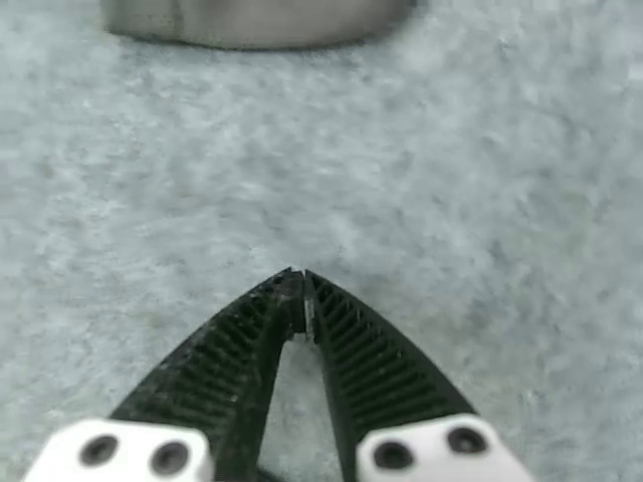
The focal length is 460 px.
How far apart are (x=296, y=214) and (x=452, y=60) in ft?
0.22

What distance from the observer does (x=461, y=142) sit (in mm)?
139

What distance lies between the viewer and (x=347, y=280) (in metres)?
0.14

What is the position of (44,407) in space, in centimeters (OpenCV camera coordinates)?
(-7.5, 4.8, 12.6)

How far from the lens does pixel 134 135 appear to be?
0.13m

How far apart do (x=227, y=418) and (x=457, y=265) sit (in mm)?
87

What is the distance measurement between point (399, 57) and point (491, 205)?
0.174 ft

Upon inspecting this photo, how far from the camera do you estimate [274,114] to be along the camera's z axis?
132 mm

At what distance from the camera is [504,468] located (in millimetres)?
71

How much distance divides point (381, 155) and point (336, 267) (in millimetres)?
36

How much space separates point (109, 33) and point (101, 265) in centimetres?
6.3

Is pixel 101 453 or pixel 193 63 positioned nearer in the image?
pixel 101 453

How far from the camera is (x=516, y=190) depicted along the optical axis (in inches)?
5.60

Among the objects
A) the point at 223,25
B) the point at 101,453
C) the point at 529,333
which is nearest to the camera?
the point at 101,453

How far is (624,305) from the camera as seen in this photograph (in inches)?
5.88

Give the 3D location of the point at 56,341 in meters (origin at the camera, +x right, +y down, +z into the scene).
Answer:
(-0.071, 0.030, 0.126)

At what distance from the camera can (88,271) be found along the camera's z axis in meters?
0.13

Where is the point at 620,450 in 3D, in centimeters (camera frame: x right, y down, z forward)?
(10.2, 7.2, 15.2)

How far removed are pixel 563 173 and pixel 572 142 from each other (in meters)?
0.01

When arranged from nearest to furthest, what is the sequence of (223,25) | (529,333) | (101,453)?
1. (101,453)
2. (223,25)
3. (529,333)

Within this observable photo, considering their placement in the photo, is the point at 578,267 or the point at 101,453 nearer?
the point at 101,453

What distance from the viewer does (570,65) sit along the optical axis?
14.2cm

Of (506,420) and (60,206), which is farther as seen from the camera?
(506,420)
